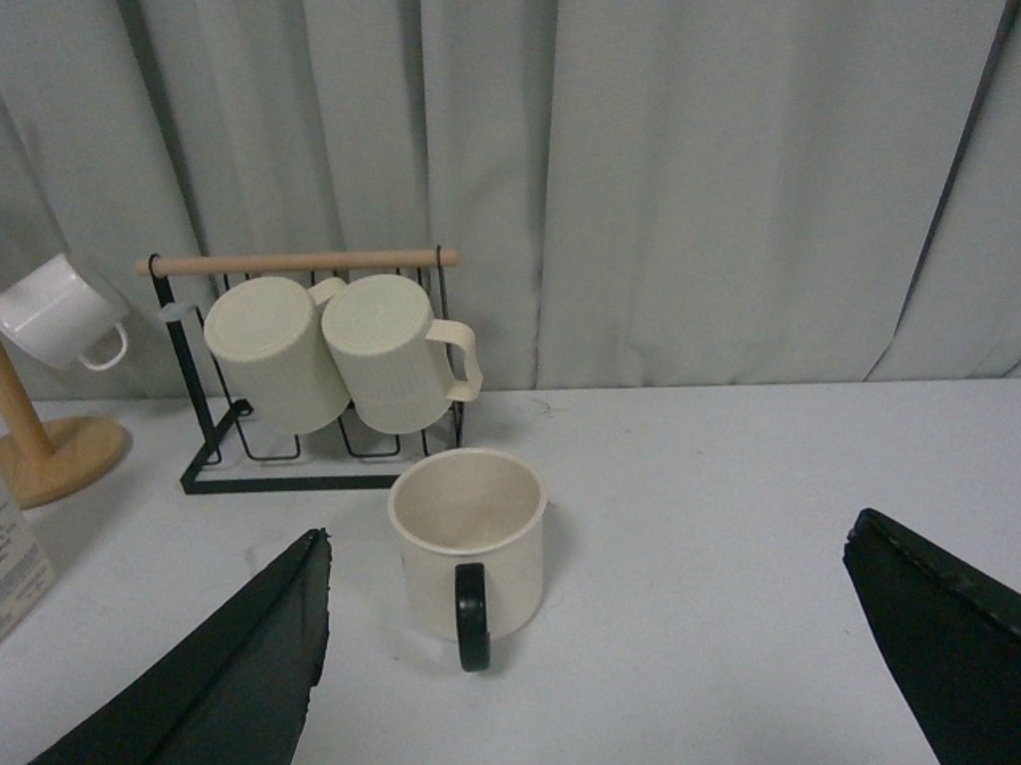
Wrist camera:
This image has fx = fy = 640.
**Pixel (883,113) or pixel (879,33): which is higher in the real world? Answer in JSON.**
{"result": "pixel (879,33)"}

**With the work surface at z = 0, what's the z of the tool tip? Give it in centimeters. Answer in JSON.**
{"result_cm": 26.1}

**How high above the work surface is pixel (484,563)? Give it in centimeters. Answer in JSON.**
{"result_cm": 7.5}

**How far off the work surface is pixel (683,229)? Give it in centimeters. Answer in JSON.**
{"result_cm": 17.1}

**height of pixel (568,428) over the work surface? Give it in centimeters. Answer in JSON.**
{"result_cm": 0.0}

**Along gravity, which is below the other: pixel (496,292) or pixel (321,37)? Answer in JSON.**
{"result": "pixel (496,292)"}

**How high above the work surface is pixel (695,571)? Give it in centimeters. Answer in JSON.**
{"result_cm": 0.0}

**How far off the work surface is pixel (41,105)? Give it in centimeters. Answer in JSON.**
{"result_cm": 28.2}

